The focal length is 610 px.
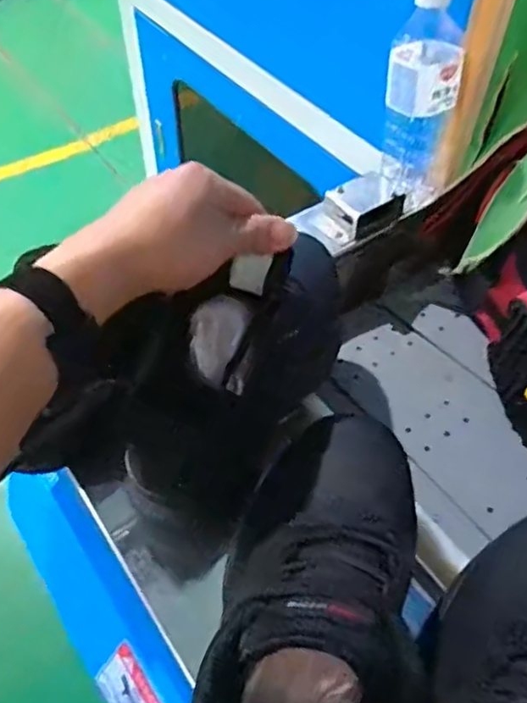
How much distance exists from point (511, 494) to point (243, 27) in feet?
3.38

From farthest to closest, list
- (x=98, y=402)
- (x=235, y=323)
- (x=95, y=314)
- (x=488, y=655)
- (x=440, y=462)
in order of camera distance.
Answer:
1. (x=440, y=462)
2. (x=98, y=402)
3. (x=235, y=323)
4. (x=95, y=314)
5. (x=488, y=655)

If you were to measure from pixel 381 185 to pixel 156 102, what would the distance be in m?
0.80

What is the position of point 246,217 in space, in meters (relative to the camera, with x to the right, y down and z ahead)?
(-0.012, -0.091, 0.416)

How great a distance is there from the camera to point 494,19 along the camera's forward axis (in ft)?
1.84

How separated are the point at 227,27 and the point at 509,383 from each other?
94.7 cm

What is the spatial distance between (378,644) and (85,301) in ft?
0.76

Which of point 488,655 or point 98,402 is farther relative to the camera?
point 98,402

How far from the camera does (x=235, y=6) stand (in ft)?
3.82

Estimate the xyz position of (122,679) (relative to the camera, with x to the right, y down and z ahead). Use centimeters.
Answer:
(-10.7, 24.8, 45.5)

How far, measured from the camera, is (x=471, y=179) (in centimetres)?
62.6

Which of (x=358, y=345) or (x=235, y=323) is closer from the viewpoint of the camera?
(x=235, y=323)

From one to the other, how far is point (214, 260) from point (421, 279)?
14.13 inches

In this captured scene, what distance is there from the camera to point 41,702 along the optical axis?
1.03 meters

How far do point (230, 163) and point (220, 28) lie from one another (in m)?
0.26

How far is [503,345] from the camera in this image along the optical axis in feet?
1.91

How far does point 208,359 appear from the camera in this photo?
0.43 meters

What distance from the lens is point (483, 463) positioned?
0.56 meters

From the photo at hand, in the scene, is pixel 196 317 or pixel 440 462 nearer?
pixel 196 317

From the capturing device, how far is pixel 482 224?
1.961ft

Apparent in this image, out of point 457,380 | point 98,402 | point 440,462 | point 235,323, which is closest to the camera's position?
point 235,323

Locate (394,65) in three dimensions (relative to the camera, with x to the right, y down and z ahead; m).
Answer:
(0.129, -0.281, 0.605)

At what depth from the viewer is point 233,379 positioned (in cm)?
42.9
